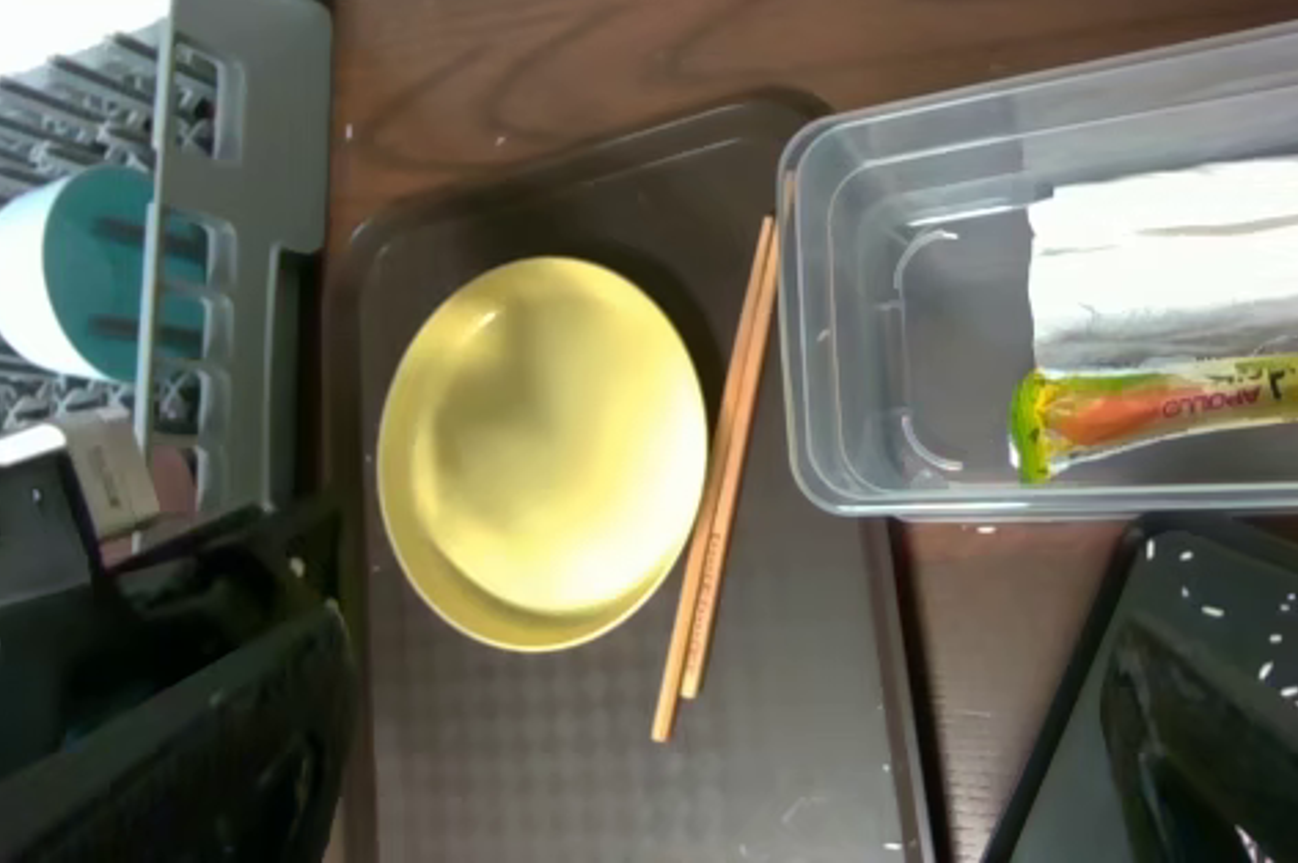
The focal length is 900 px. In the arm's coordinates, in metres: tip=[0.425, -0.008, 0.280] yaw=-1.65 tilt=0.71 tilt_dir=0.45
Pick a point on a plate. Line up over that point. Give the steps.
Plate: pixel (545, 413)
Going straight down, the gripper lands at: (1007, 567)
Gap right in the image ≈ -0.216 m
Gap up in the image ≈ 0.068 m
Image right, in the arm's axes = (cos(yaw), sin(yaw)) = (cos(-1.65), sin(-1.65)) = (-0.079, -0.997)
Image up, in the arm's axes = (-sin(yaw), cos(yaw)) = (0.997, -0.079)
Move = gap right * image right + gap up * image up = -0.216 * (-0.079, -0.997) + 0.068 * (0.997, -0.079) = (0.085, 0.210) m
Goal = tip + move = (0.425, -0.008) + (0.085, 0.210) = (0.510, 0.202) m
Length of the move = sqrt(0.085^2 + 0.210^2) = 0.227 m
Lined up before moving (within 0.02 m)? 0.227 >= 0.02, so no
